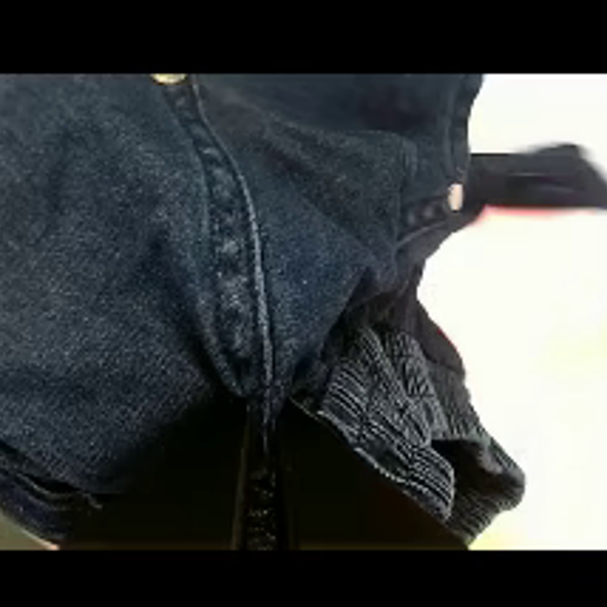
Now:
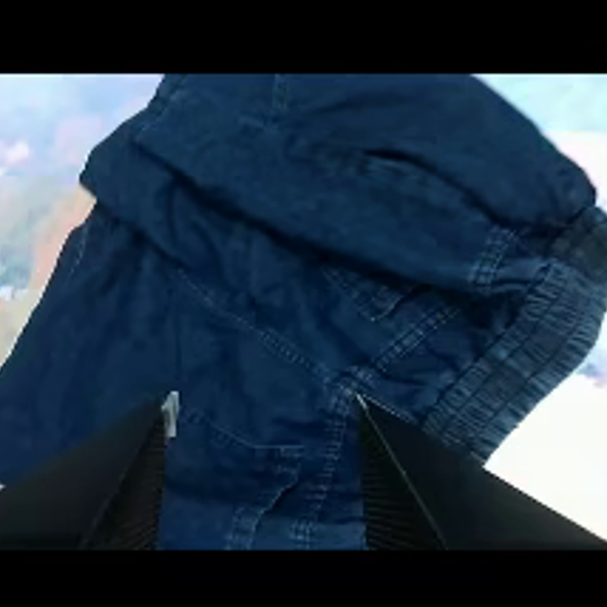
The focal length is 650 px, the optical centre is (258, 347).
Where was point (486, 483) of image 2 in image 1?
on the gripper
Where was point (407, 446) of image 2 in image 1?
on the gripper
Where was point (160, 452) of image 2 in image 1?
on the gripper
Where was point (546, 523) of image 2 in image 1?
on the gripper
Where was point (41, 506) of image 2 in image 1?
on the gripper
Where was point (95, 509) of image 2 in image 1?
on the gripper
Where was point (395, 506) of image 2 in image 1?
on the gripper
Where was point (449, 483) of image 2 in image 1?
on the gripper
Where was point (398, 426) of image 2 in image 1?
on the gripper
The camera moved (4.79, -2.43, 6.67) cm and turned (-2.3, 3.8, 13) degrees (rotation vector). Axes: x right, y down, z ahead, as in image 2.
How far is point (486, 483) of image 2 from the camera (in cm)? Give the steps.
In image 1: it moves with the camera, so can't triangulate
Estimated depth ≈ 11.3 cm
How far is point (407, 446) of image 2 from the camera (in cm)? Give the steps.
In image 1: it moves with the camera, so can't triangulate
Estimated depth ≈ 12.8 cm
